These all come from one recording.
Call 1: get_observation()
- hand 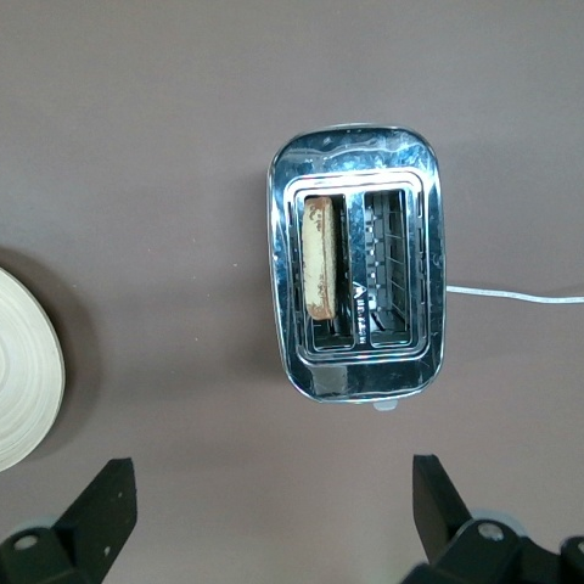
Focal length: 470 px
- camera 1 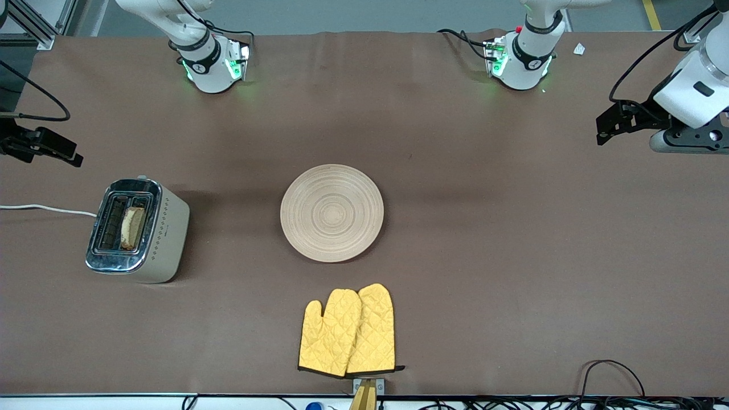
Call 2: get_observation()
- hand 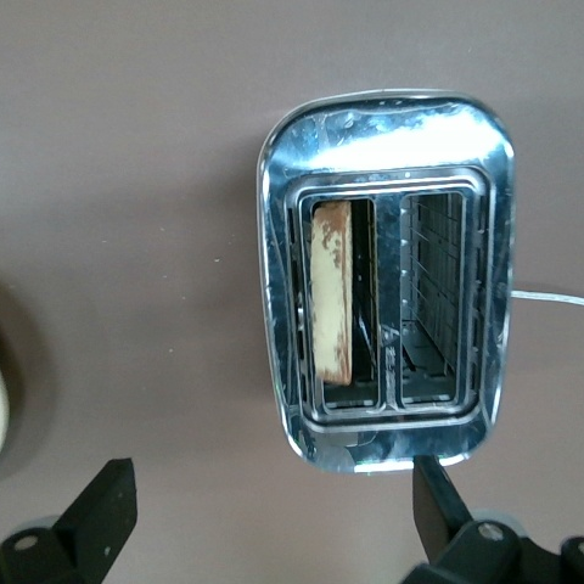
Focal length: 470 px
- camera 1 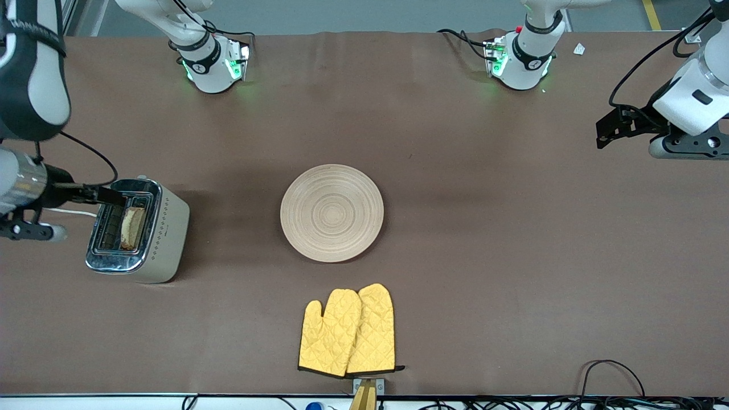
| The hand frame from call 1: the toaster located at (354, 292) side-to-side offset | 5.6 cm right |
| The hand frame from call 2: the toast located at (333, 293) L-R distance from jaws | 2.9 cm right |
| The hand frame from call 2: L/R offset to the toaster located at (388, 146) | 5.7 cm right |
